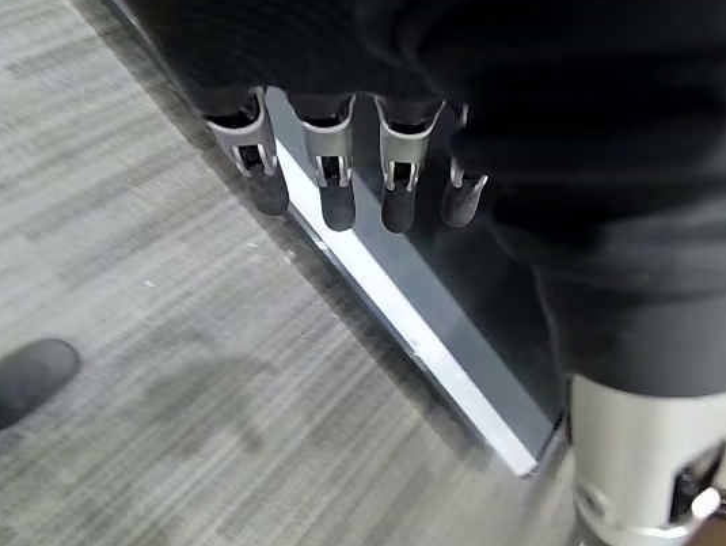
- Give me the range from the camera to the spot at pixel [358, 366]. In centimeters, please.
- 60.0 cm.
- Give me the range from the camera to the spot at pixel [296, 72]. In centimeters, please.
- 7.6 cm.
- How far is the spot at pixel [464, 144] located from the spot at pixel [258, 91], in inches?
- 2.8 in.
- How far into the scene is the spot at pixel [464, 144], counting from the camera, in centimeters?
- 6.3 cm.
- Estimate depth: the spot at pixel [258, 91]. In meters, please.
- 0.113 m.
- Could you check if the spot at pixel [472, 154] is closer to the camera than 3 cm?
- No.
